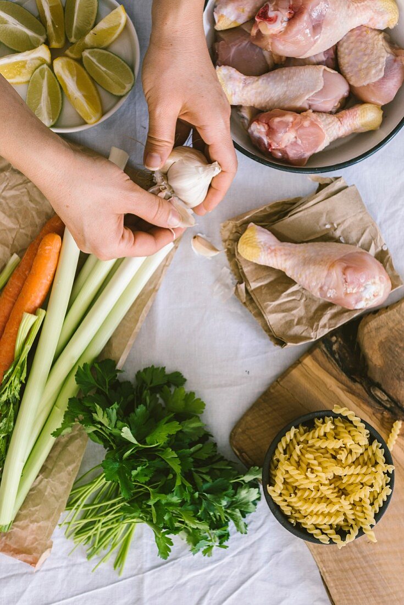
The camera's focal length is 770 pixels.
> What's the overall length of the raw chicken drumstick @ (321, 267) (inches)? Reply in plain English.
Physically, the raw chicken drumstick @ (321, 267) is about 5.5in in length.
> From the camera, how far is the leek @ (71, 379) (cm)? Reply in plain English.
The leek @ (71, 379) has a depth from the camera of 70.4cm.
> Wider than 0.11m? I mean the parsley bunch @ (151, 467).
Yes
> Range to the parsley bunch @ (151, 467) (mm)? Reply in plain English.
In this image, the depth of the parsley bunch @ (151, 467) is roughly 668mm.
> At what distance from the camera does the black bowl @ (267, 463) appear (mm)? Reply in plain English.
In this image, the depth of the black bowl @ (267, 463) is roughly 667mm.
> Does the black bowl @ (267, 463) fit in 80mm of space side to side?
No
